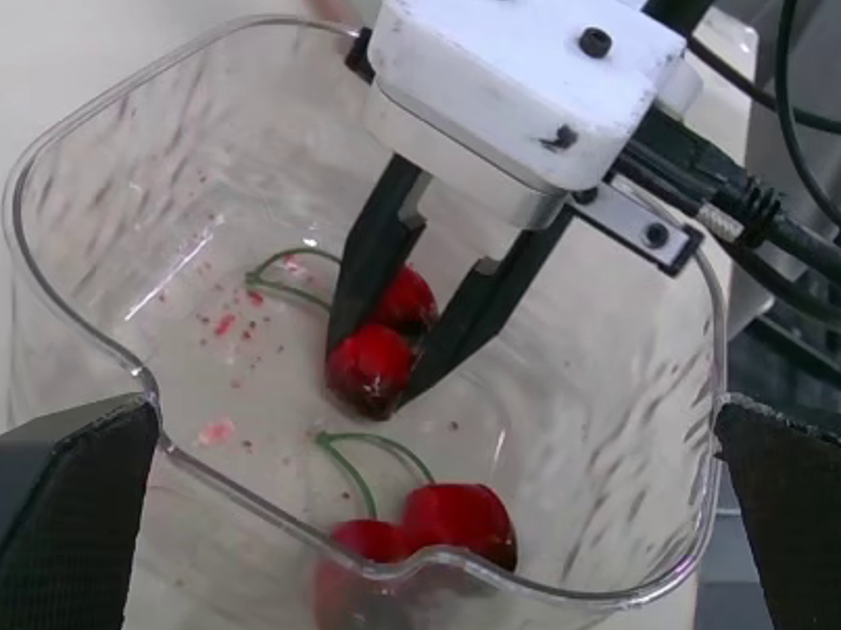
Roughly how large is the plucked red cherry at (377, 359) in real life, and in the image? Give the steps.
True size ≈ 2.4 cm
Endpoints: (348, 401), (396, 333)
Size in pixels = sqrt((396 - 348)^2 + (401 - 333)^2) = 83 px
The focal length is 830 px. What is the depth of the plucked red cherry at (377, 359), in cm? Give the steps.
Distance = focal length * true size / size in pixels = 830 * 2.4 / 83 = 24.0 cm
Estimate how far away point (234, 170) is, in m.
0.279
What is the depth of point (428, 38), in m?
0.130
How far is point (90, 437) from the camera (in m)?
0.080
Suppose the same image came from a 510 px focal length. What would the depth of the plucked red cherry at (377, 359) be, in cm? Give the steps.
Distance = focal length * true size / size in pixels = 510 * 2.4 / 83 = 14.7 cm
